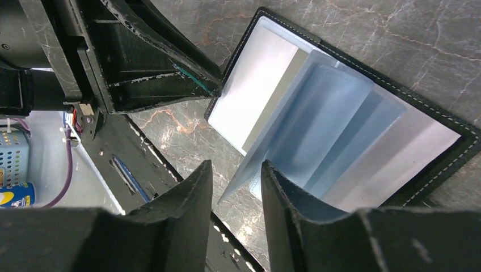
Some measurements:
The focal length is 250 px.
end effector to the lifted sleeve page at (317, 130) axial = 0.021 m
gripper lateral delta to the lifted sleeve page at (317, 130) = right: 0.052 m
